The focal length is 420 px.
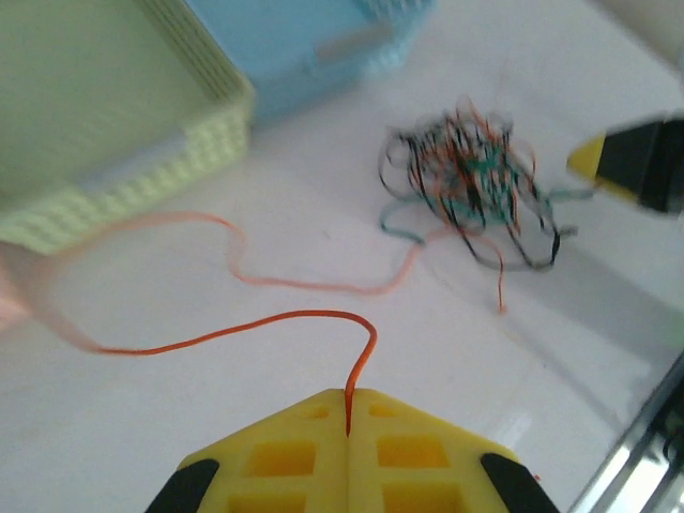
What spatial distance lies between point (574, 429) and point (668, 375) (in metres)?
0.113

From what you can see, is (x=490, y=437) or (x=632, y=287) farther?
(x=632, y=287)

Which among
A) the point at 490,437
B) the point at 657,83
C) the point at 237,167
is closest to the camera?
the point at 490,437

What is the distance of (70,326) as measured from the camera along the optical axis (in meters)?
0.318

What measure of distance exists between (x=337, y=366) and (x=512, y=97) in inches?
13.91

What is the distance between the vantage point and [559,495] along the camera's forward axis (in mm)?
330

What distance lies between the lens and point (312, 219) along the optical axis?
1.244 feet

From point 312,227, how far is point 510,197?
0.190 metres

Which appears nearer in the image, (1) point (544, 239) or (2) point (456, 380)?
(2) point (456, 380)

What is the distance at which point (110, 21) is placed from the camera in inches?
16.24

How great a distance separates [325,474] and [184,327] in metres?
0.297

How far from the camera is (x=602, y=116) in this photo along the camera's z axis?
1.572 ft

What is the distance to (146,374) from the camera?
315mm

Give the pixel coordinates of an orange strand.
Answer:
(247,326)

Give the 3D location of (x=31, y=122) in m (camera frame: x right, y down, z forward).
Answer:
(-0.271, -0.117, 0.364)

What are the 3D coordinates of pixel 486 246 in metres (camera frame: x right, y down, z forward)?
(0.136, -0.009, 0.397)

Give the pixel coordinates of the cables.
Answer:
[471,181]

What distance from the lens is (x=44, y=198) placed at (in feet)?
0.867

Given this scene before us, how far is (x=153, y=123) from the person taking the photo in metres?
0.382

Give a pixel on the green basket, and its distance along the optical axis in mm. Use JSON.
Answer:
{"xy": [119, 118], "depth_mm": 378}
